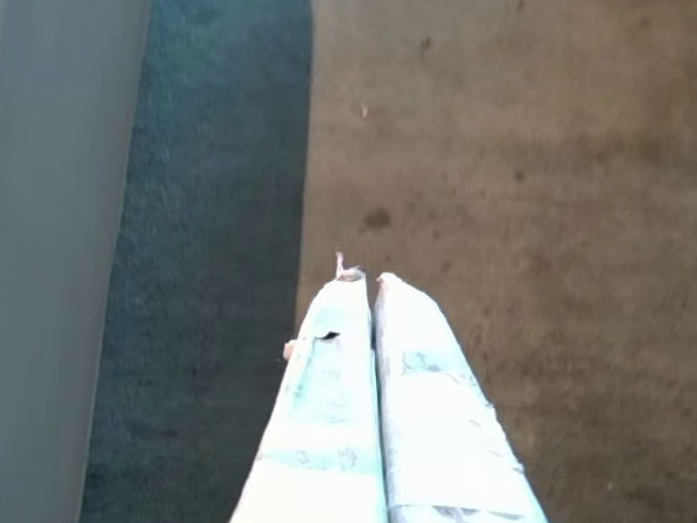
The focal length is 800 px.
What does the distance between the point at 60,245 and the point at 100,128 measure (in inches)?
3.67

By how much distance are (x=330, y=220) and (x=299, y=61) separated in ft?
0.544

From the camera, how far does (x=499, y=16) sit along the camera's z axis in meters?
0.811

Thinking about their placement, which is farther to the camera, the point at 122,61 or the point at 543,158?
the point at 543,158

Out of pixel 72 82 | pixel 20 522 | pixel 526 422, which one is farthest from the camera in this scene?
pixel 526 422

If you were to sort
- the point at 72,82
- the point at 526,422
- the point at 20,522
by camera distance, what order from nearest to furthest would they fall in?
the point at 20,522 < the point at 72,82 < the point at 526,422

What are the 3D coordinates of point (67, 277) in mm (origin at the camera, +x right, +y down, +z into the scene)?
(-146, 9, 402)

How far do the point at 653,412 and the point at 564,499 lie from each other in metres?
0.111

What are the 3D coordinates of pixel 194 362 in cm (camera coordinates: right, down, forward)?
(-13.6, 9.0, 68.6)

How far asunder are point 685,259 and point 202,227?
1.444 ft

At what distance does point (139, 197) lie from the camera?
2.399 feet

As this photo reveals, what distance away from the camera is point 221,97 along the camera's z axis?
0.770m

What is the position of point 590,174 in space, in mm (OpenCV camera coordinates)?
(223, -78, 761)

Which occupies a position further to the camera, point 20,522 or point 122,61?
point 122,61

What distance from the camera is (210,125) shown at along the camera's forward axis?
2.494 ft

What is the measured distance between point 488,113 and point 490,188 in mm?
77

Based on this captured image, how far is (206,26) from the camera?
0.794 metres

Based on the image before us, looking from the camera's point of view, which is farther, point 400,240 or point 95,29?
point 400,240

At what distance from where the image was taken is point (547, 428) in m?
0.684

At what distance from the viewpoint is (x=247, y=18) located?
31.44 inches

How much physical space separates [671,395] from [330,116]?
39.8cm

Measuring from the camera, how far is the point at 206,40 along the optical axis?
789 millimetres

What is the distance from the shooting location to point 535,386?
27.36 inches
